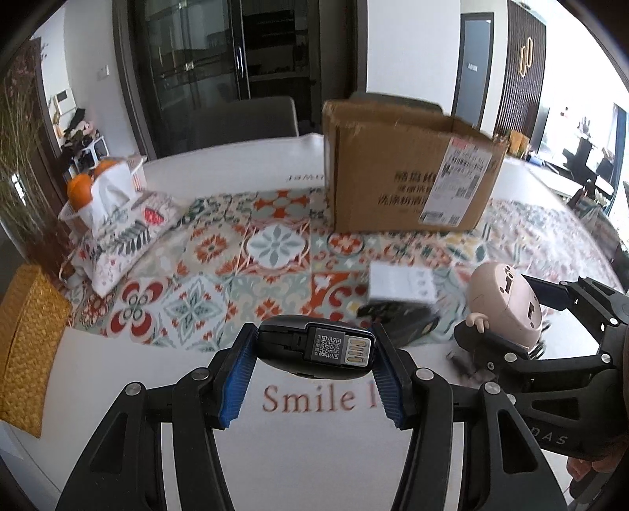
Input: How far is the dark flat gadget @ <315, 346> from the tabletop @ <315, 464>?
A) 15 cm
B) 10 cm
C) 23 cm
D) 6 cm
Output: A
Input: Depth to the spot at pixel <197, 289>, please.
A) 6 cm
B) 3 cm
C) 27 cm
D) 13 cm
Output: C
Input: What's the camera's distance to the tabletop @ <315, 464>?
A) 8 cm
B) 2 cm
C) 15 cm
D) 4 cm
Output: C
Input: What's the range from the camera to the black adapter @ <405, 320>?
A) 10 cm
B) 21 cm
C) 43 cm
Output: B
